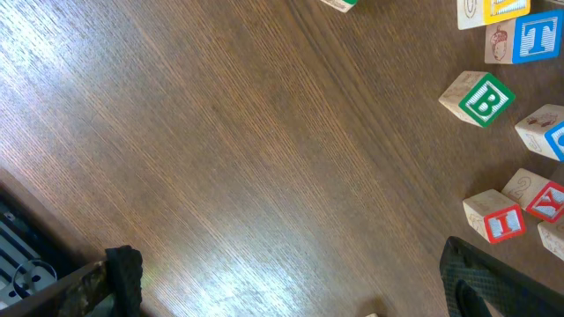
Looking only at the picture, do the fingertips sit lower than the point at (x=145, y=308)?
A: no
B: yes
A

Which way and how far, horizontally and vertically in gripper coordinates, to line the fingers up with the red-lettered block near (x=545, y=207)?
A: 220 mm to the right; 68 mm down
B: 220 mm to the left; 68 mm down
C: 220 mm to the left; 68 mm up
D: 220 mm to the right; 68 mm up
A

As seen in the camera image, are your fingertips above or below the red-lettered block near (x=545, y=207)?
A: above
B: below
B

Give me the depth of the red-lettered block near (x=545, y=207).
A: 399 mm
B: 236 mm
B

